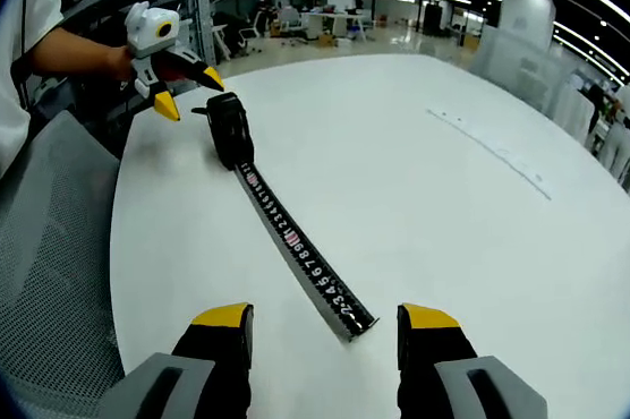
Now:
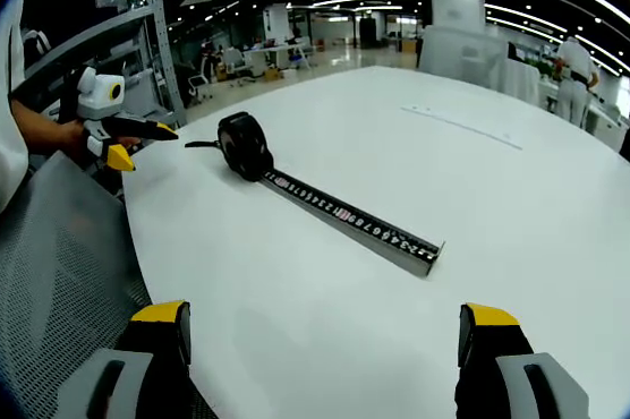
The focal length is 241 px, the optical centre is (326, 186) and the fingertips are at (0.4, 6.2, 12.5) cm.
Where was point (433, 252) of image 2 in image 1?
[365, 321]
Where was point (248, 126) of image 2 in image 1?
[235, 109]
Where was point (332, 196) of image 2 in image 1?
[289, 214]
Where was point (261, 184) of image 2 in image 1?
[235, 174]
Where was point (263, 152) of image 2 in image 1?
[245, 139]
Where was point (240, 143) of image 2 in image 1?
[219, 129]
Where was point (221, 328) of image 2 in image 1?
[148, 314]
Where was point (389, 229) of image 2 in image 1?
[330, 275]
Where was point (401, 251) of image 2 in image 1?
[330, 308]
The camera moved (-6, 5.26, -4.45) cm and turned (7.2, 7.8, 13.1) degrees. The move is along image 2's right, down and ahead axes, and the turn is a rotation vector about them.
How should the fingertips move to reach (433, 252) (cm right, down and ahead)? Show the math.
Match in image 1: (365, 321)
Lens distortion: too large to triangulate
Depth by eye ≈ 18.7 cm
Right of the camera ≈ 9.1 cm
Down from the camera ≈ 5.7 cm
From the fingertips = (right, down, depth) − fingertips = (9.1, 5.7, 18.7) − (0.4, 6.2, 12.5) = (8.7, -0.5, 6.2) cm
Between the fingers? no
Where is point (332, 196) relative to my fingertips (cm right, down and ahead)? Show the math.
Match in image 1: (289, 214)
Lens distortion: small
Corrected for the turn = (289, 214) rotated by (-7.2, -7.8, -13.1) degrees = (265, 258)
Disparity in x = 265 − 332 = -67 px
Pixels from centre = 265 − 326 = -61 px
Depth = (focal length × move right − pixels from centre × move ahead) / disparity = (241 × (-6) − (-61) × (-4.45)) / (-67) = (-1446 − 271.45) / (-67) = -1717.45 / (-67) = 25.6 cm
Right of the camera = (x − centre x) × depth / focal length = (332 − 326) × 25.6 / 241 = 0.6 cm
Down from the camera = (y − centre y) × depth / focal length = (196 − 186) × 25.6 / 241 = 1.1 cm
From the fingertips = (right, down, depth) − fingertips = (0.6, 1.1, 25.6) − (0.4, 6.2, 12.5) = (0.2, -5.1, 13.1) cm
Between the fingers? no
